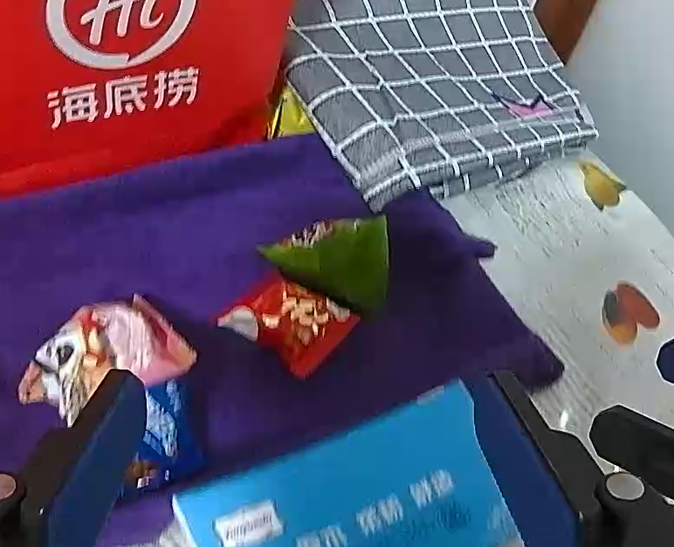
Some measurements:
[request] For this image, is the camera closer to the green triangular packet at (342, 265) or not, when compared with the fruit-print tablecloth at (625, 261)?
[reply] Yes
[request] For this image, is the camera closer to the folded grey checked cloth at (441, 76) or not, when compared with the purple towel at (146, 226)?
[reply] No
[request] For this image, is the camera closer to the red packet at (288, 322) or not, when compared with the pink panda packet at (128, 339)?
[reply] No
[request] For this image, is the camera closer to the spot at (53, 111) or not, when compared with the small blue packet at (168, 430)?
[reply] No
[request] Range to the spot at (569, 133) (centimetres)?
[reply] The depth is 48.6 centimetres.
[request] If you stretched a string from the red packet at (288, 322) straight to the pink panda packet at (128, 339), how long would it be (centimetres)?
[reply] roughly 9.3 centimetres
